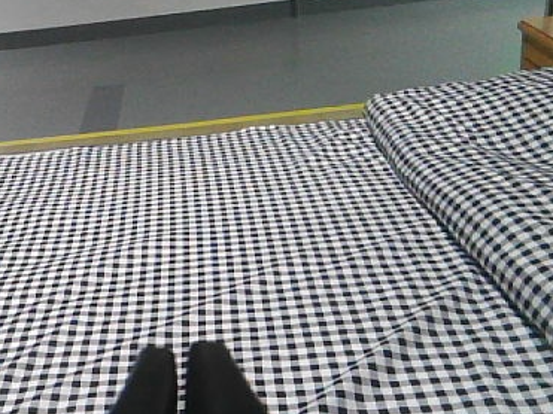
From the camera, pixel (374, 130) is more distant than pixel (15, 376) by 572 mm.
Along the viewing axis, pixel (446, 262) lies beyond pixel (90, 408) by 219 mm.
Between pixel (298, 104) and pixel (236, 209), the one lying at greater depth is pixel (298, 104).
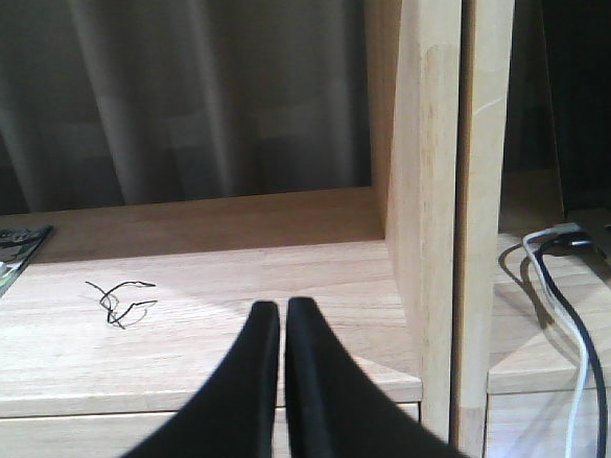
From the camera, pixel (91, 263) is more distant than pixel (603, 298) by 102 mm.
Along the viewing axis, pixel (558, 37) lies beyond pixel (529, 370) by 141 mm.
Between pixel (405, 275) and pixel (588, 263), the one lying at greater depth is pixel (588, 263).
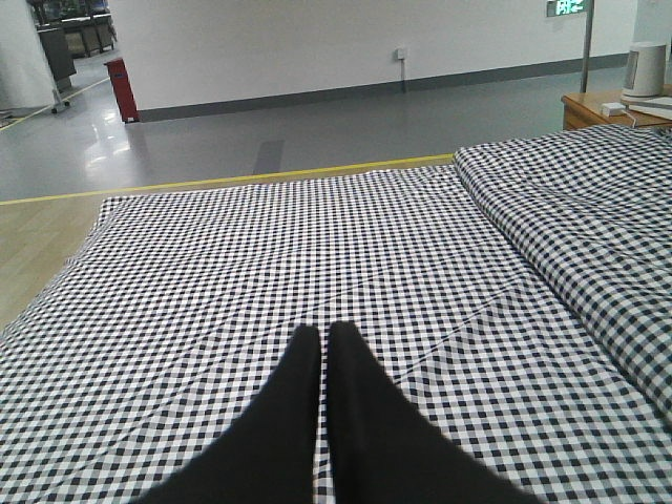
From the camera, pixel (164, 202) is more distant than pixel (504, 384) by 809 mm.
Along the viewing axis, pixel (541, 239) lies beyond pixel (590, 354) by 211 mm.
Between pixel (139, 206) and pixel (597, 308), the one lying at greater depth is pixel (139, 206).
